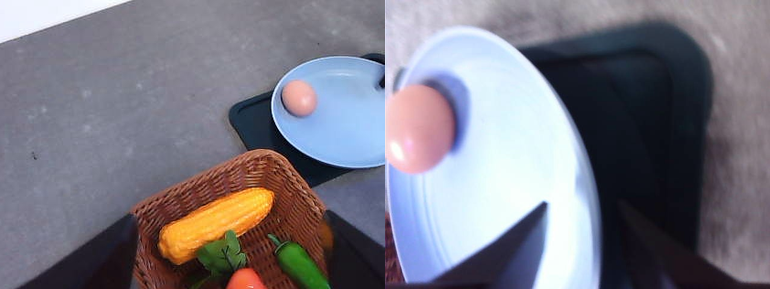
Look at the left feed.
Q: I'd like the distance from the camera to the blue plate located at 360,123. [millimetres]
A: About 557 mm.
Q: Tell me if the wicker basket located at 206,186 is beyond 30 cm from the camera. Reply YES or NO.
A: YES.
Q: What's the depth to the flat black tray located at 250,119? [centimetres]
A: About 59.0 cm.
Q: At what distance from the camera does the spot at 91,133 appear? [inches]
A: About 24.4 in.
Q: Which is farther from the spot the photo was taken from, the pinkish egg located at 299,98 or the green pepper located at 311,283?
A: The pinkish egg.
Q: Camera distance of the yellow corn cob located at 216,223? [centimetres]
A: About 43.9 cm.
